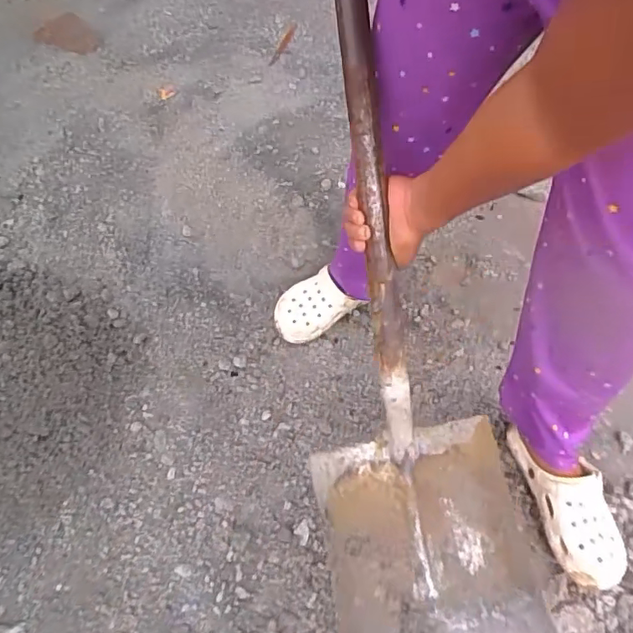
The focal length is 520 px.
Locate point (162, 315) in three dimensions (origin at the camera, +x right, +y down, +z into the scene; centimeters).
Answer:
(-30.7, -1.1, 101.1)

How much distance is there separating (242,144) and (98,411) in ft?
2.21

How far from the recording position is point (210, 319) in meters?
1.01

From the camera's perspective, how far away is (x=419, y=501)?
2.228ft

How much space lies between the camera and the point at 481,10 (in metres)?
0.45

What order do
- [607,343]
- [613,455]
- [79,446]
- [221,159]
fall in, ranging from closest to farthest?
[607,343] → [79,446] → [613,455] → [221,159]

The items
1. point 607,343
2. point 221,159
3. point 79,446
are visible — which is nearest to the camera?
point 607,343

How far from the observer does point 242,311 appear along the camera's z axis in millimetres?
1031

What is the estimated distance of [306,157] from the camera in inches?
46.83

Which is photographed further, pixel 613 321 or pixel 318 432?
pixel 318 432

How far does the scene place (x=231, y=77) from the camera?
4.213 ft

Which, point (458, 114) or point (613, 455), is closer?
point (458, 114)

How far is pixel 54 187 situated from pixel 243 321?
542 mm

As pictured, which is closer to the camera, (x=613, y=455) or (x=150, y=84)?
(x=613, y=455)

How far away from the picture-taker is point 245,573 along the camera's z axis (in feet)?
2.71

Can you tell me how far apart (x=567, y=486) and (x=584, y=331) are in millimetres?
313

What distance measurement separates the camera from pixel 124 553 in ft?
2.68

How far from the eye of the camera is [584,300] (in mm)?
593

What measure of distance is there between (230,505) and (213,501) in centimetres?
2.7

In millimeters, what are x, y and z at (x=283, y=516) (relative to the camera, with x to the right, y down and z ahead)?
(-56, 293, 849)

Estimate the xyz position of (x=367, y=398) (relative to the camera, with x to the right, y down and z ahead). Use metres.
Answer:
(0.085, 0.132, 0.955)

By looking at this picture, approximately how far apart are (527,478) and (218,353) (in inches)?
21.93

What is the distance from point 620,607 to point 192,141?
116.8 centimetres
